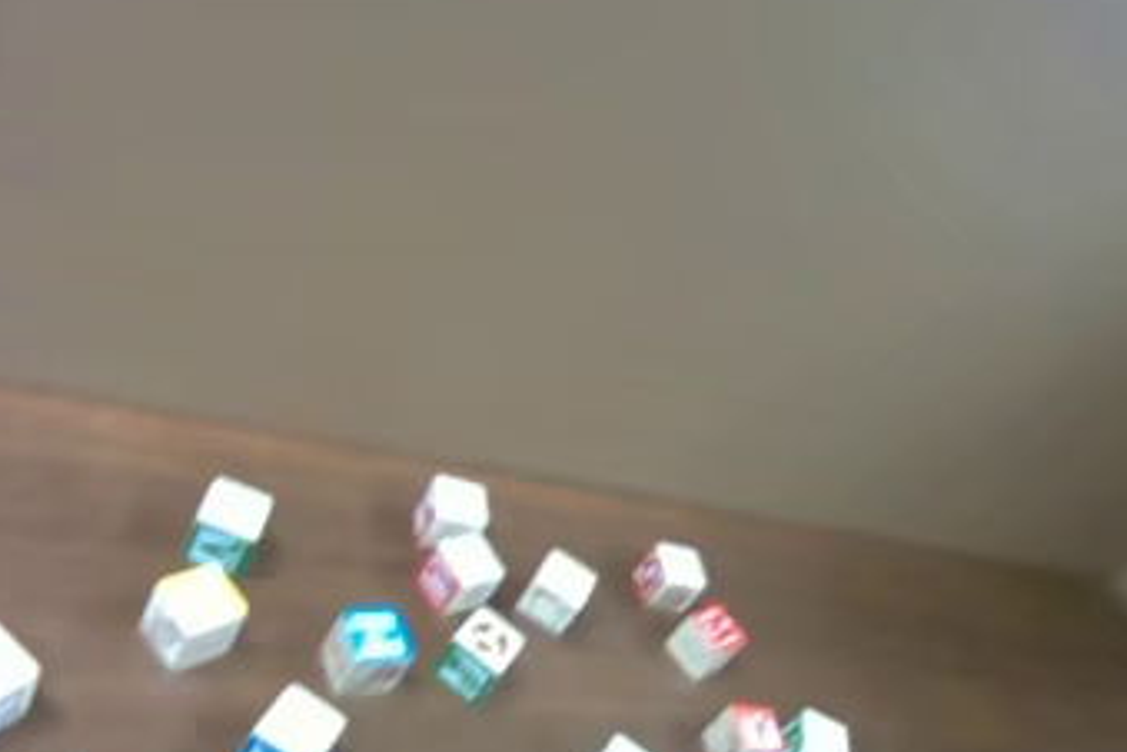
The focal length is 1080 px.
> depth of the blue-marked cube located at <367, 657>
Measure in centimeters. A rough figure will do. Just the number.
50
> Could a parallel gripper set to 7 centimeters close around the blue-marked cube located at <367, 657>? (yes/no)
yes
